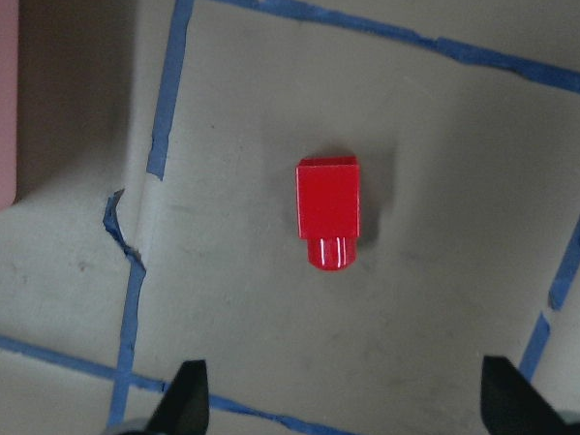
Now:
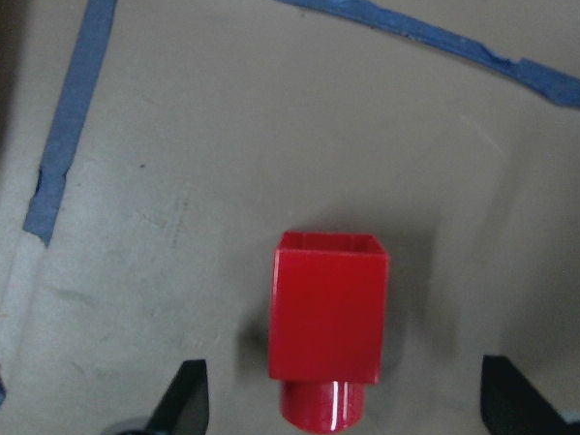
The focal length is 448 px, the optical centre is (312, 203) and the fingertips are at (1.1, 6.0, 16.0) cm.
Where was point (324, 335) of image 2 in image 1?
[327, 212]
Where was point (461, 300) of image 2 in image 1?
[411, 190]
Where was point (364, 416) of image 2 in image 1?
[358, 260]
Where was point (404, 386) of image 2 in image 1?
[383, 246]
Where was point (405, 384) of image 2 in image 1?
[384, 245]
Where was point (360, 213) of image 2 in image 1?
[347, 143]
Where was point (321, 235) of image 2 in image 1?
[324, 159]
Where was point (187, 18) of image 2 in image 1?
[230, 34]
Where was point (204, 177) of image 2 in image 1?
[251, 130]
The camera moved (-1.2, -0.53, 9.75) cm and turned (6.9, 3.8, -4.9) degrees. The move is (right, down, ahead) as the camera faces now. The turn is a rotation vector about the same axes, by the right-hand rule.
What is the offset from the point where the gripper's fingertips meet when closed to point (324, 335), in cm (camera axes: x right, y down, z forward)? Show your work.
Match in image 1: (327, 212)
Lens distortion: small
Corrected for the turn = (327, 212) rotated by (-6.9, -3.8, 4.9) degrees = (294, 266)
Disparity in y = 266 - 335 = -69 px
Pixels from centre = 266 - 203 = 63 px
Depth = (focal length · move down - pixels from centre · move ahead) / disparity = (448 · (-0.53) - 63 · 9.75) / (-69) = (-237.44 - 614.25) / (-69) = -851.69 / (-69) = 12.3 cm
Right of the camera = (x - centre x) · depth / focal length = (324 - 312) · 12.3 / 448 = 0.3 cm
Down from the camera = (y - centre y) · depth / focal length = (335 - 203) · 12.3 / 448 = 3.6 cm
From the fingertips = (right, down, depth) - fingertips = (0.3, 3.6, 12.3) - (1.1, 6.0, 16.0) = (-0.8, -2.4, -3.7) cm
Between the fingers? no
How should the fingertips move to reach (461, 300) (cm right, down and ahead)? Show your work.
Match in image 1: (411, 190)
Lens distortion: small
Corrected for the turn = (411, 190) rotated by (-6.9, -3.8, 4.9) degrees = (379, 251)
Disparity in x = 379 - 461 = -82 px
Pixels from centre = 379 - 312 = 67 px
Depth = (focal length · move right - pixels from centre · move ahead) / disparity = (448 · (-1.2) - 67 · 9.75) / (-82) = (-537.6 - 653.25) / (-82) = -1190.85 / (-82) = 14.5 cm
Right of the camera = (x - centre x) · depth / focal length = (461 - 312) · 14.5 / 448 = 4.8 cm
Down from the camera = (y - centre y) · depth / focal length = (300 - 203) · 14.5 / 448 = 3.1 cm
From the fingertips = (right, down, depth) - fingertips = (4.8, 3.1, 14.5) - (1.1, 6.0, 16.0) = (3.7, -2.9, -1.5) cm
Between the fingers? no
